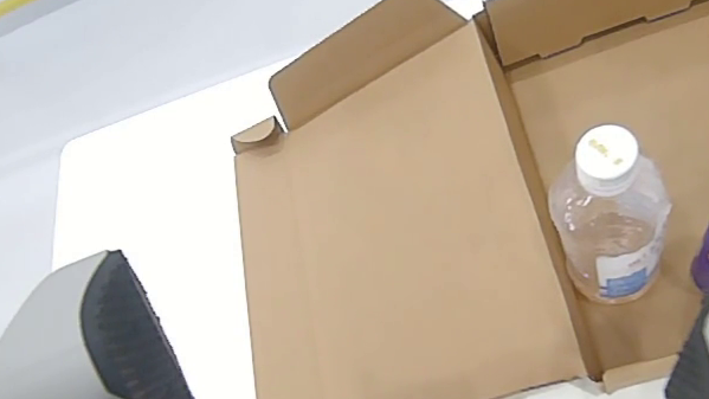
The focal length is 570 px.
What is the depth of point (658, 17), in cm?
48.9
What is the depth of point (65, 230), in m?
0.617
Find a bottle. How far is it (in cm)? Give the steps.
Location: (607, 204)
Edges: (558, 230), (666, 197)
Apparent size = √((666 − 558)² + (230 − 197)²) = 113 px
Real size ≈ 6.2 cm
Distance from the camera = focal length × real size ÷ apparent size = 570 × 6.2 ÷ 113 = 31.3 cm
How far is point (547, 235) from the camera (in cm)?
40.2
